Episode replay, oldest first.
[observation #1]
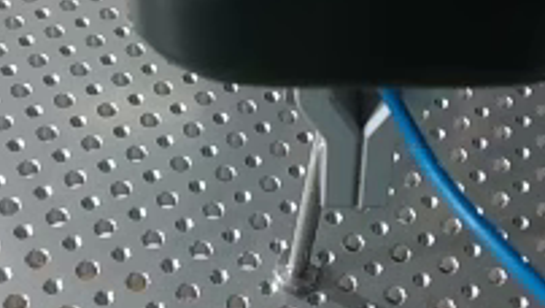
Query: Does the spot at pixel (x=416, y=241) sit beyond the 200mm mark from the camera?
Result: yes
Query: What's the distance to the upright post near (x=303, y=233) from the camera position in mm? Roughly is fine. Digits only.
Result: 303
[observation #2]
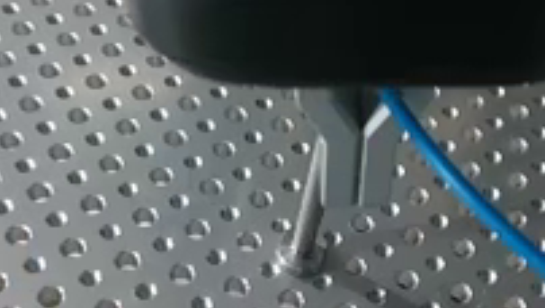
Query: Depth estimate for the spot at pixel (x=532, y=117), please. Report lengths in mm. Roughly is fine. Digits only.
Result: 360
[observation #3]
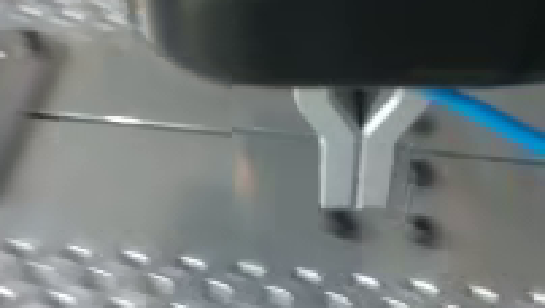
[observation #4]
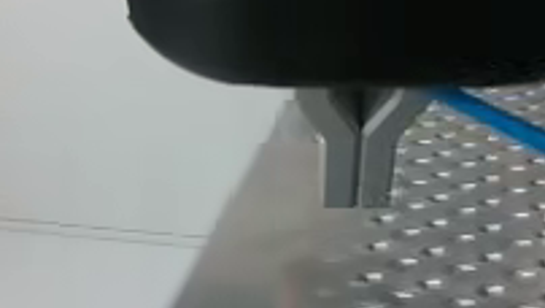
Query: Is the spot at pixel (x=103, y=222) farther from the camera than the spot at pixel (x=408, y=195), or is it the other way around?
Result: spot at pixel (x=103, y=222)
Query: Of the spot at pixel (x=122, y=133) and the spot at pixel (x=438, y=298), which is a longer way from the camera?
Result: spot at pixel (x=122, y=133)
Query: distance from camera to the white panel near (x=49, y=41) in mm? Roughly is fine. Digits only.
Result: 1393
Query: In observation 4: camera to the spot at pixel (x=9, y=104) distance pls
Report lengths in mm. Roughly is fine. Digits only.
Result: 1468
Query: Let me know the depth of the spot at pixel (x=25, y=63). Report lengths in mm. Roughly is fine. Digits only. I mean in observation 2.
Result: 348
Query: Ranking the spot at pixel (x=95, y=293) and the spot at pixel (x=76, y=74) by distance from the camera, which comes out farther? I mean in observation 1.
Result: spot at pixel (x=76, y=74)
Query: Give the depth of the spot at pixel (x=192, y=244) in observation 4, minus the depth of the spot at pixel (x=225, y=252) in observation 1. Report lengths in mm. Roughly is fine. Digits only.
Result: 1190
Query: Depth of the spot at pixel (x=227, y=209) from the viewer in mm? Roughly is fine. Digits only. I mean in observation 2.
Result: 315
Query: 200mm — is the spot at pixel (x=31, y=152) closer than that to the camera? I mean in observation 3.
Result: no
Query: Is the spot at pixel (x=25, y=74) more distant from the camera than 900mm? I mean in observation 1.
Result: no
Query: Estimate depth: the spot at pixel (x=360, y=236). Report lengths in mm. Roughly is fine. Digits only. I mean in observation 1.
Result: 343
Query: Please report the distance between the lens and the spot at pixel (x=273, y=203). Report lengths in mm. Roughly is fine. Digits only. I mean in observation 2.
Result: 316
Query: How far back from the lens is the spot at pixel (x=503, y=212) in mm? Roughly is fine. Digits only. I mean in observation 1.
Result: 357
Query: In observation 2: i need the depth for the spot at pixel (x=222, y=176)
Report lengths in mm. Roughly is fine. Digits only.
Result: 322
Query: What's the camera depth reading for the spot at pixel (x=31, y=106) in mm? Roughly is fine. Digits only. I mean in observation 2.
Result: 337
